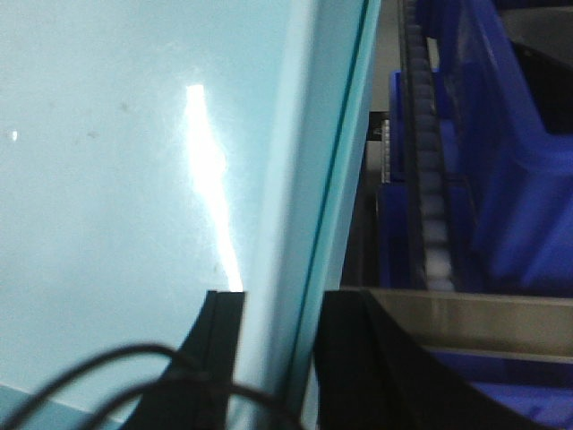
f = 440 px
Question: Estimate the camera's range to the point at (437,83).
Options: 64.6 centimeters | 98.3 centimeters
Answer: 64.6 centimeters

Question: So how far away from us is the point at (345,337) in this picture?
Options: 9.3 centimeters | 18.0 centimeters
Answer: 9.3 centimeters

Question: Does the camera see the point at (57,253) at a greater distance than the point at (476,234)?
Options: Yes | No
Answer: No

